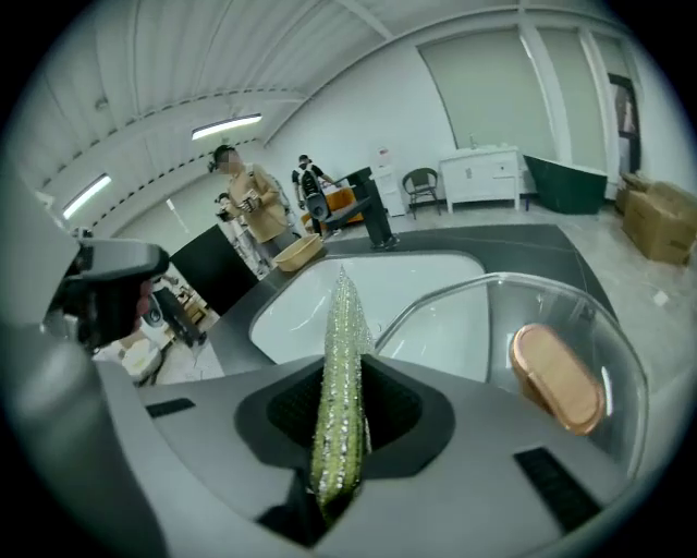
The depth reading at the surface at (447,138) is 1.8 meters.
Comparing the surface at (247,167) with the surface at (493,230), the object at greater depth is the surface at (247,167).
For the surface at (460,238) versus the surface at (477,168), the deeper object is the surface at (477,168).
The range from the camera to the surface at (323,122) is 2.5 meters.
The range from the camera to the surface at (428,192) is 2.3 meters.
